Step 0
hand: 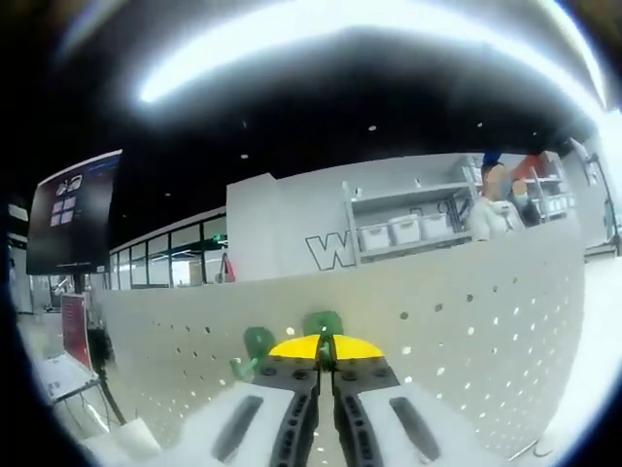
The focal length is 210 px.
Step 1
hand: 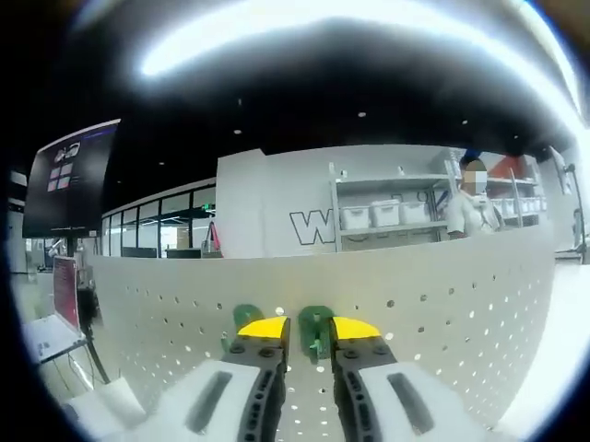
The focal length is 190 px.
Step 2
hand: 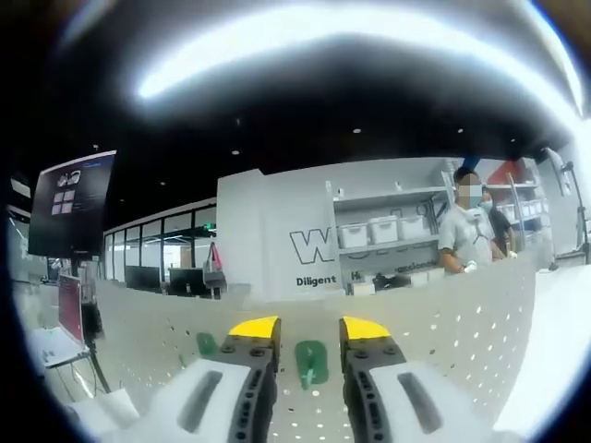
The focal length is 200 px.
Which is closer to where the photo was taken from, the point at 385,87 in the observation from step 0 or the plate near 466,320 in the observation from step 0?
The plate near 466,320 in the observation from step 0.
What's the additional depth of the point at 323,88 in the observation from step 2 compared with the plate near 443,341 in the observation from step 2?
4.8 ft.
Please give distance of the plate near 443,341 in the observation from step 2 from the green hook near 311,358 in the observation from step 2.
0.4 ft.
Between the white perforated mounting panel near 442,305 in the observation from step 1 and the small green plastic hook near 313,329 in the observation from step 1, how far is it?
0.3 ft.
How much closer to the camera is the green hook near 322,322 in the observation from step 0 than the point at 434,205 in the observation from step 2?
7.7 ft.
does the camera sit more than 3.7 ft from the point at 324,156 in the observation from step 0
Yes.
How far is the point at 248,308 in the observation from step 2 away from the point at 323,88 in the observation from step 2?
6.7 ft.
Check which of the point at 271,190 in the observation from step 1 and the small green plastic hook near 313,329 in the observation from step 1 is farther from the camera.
The point at 271,190 in the observation from step 1.
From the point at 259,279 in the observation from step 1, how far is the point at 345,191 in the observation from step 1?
7.6 ft.
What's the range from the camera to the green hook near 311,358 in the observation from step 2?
0.4 ft.
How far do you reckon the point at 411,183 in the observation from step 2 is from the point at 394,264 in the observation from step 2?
4.2 ft.
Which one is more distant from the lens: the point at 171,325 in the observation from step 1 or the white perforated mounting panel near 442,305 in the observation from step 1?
The point at 171,325 in the observation from step 1.
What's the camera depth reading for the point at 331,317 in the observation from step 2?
0.5 ft.
